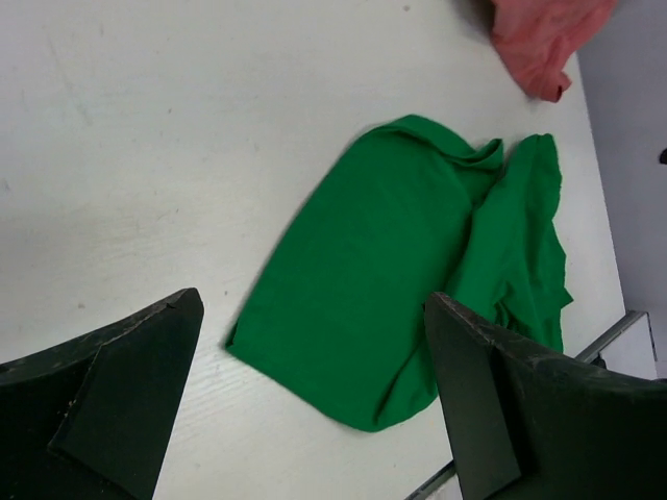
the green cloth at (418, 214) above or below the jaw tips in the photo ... above
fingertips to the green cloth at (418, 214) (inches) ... 11.6
